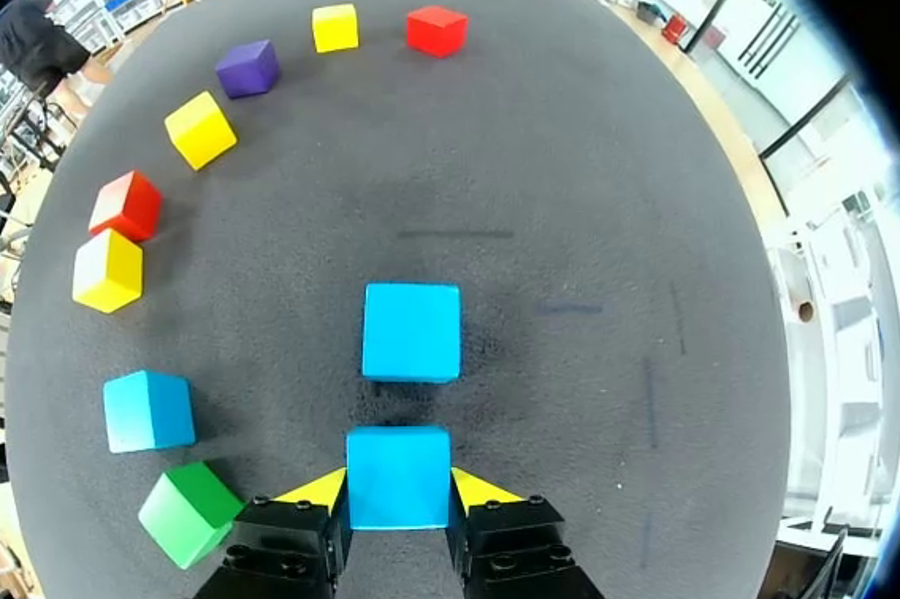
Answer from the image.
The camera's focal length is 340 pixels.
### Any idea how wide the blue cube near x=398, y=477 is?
Roughly 3.0 centimetres.

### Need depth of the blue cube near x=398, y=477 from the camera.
Maybe 9.0 centimetres.

